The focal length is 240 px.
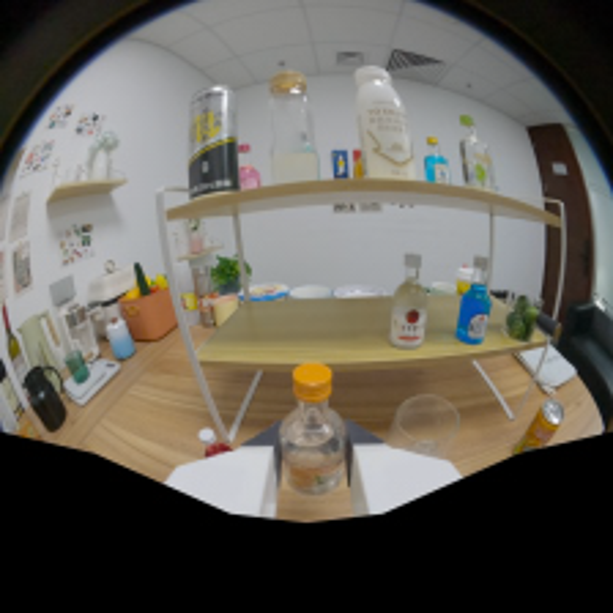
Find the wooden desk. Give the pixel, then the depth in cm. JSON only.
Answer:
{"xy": [165, 431], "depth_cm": 32.1}

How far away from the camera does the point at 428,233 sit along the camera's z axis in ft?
5.98

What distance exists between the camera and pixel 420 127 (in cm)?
145.9

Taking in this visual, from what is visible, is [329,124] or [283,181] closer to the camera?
[283,181]

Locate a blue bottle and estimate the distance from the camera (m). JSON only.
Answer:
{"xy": [472, 313], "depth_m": 0.215}

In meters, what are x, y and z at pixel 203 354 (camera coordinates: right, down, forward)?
(-0.122, 0.055, 0.263)

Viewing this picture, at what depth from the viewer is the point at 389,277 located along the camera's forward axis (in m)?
2.01

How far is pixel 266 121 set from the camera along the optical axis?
160.0cm

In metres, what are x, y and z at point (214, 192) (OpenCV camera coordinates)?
(-0.087, -0.110, 0.197)

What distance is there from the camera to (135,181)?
83.0 cm

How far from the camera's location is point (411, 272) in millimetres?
220

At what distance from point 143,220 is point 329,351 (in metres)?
1.22

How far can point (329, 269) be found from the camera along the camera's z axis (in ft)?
6.71

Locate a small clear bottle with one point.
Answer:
[313,436]

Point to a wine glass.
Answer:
[425,420]

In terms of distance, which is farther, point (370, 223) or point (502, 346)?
point (370, 223)

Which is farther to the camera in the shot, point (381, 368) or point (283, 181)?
point (381, 368)

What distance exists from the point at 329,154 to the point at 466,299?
1.93 meters

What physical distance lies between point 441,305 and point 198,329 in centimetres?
68.5

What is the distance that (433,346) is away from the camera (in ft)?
0.78

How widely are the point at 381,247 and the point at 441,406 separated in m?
1.91

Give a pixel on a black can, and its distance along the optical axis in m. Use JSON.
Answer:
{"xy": [212, 140], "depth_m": 0.176}

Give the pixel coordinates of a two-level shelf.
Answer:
(357, 201)
